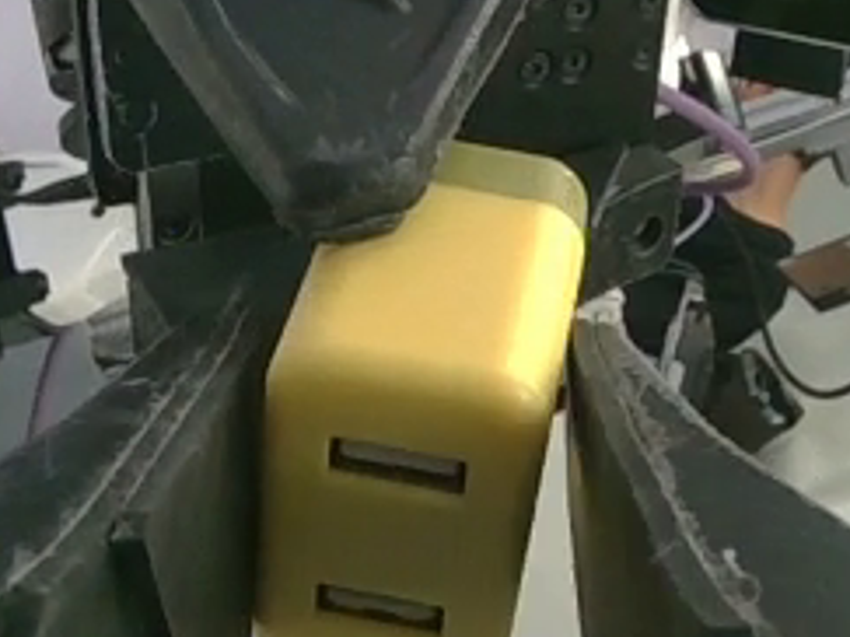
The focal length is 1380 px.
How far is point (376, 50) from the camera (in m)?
0.149
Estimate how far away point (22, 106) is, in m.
0.887
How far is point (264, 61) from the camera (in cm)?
14.5
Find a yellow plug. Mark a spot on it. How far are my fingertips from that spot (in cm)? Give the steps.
Where the fingertips would meet: at (424, 333), depth ≈ 15.0 cm
Yellow plug: at (425, 344), depth ≈ 12.2 cm
Forward = object depth − fingertip depth = 12.2 − 15.0 = -2.8 cm
Right of the fingertips ≈ 0.1 cm
Down from the fingertips ≈ -0.2 cm
Total distance = √(forward² + right² + down²) = √((-2.8)² + 0.1² + (-0.2)²) = 2.8 cm
